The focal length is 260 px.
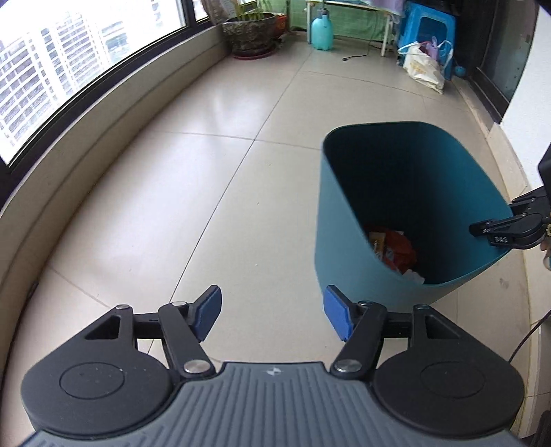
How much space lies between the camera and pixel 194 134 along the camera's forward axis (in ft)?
2.380

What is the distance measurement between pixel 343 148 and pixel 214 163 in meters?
0.429

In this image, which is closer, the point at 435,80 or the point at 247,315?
the point at 247,315

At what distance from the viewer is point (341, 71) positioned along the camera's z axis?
3.189 feet

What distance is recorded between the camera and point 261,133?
0.711 metres

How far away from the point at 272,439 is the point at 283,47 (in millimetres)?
1546

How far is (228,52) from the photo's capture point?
3.687 ft

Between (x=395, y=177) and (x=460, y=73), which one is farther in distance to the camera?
(x=460, y=73)

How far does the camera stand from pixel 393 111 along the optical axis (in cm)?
78.5

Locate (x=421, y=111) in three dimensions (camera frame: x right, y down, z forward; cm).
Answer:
(56.2, -44.5, 79.5)

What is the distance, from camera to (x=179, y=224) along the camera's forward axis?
54.5 centimetres

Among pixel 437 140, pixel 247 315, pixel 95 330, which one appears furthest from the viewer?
pixel 247 315

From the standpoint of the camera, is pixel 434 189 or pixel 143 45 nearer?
pixel 434 189

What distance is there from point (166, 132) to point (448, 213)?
80.4cm

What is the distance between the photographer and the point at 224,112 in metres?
0.785

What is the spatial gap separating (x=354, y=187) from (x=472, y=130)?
0.858m

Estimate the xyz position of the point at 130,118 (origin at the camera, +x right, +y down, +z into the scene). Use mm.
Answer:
(-483, -364, 700)

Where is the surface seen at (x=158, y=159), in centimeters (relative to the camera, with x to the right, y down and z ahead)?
(-33.9, -19.9, 67.2)

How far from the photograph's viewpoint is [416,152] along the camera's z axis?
32.5cm

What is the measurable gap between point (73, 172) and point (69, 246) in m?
0.206

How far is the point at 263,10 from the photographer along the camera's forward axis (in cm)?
115.4

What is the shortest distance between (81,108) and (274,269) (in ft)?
2.338

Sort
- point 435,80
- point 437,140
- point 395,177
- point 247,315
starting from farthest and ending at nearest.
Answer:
point 435,80
point 247,315
point 395,177
point 437,140
